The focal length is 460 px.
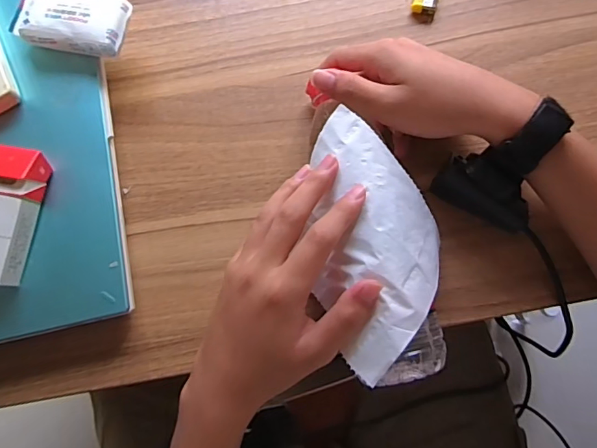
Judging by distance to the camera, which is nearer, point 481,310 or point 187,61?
point 481,310

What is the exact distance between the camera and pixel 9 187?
0.334 meters

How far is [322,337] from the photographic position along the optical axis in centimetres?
29.1

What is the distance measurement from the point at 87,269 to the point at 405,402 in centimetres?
35.8

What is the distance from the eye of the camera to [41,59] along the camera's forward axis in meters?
0.377

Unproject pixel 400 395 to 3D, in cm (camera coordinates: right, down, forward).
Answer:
(11.4, 18.8, 51.6)

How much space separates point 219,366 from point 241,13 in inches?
11.65

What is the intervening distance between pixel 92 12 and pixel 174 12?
77mm

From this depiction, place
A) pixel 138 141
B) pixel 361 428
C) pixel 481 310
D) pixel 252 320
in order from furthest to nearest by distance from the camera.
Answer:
1. pixel 361 428
2. pixel 138 141
3. pixel 481 310
4. pixel 252 320

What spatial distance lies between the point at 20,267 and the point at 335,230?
228 mm

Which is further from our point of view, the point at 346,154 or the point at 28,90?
the point at 28,90

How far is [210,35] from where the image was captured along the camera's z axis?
1.327 ft

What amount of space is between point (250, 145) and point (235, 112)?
0.107ft

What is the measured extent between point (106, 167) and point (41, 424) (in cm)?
106.8

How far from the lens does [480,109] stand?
0.980 feet

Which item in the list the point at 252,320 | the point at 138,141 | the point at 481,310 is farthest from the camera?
the point at 138,141

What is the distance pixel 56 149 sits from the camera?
37.2 cm

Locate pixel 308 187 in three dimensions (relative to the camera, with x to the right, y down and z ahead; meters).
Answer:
(0.007, -0.024, 0.299)

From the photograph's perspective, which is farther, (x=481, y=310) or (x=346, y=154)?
(x=481, y=310)

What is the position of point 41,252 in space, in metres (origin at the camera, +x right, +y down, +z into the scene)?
(-0.188, 0.020, 0.352)

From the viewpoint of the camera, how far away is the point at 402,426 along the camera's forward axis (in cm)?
51.1

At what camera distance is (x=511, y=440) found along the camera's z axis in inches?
20.09

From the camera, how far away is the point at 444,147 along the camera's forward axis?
366 millimetres
